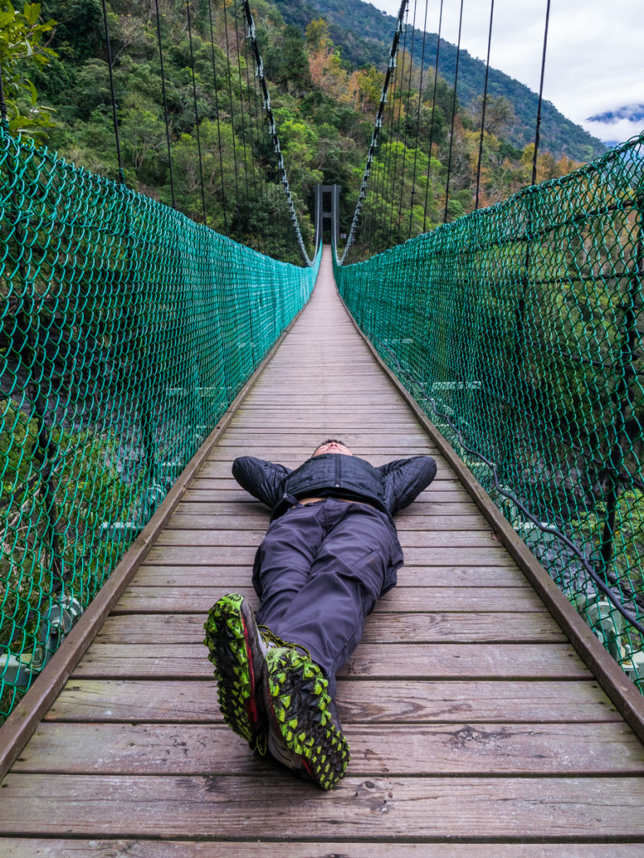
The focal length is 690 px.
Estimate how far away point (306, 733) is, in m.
1.344
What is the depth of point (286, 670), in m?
1.351
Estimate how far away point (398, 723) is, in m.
1.548
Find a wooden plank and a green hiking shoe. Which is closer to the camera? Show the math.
Wooden plank: at (350, 702), depth ≈ 160.4 cm
Green hiking shoe: at (238, 667), depth ≈ 133.1 cm
Compare the depths: 133.1 < 160.4
Answer: green hiking shoe
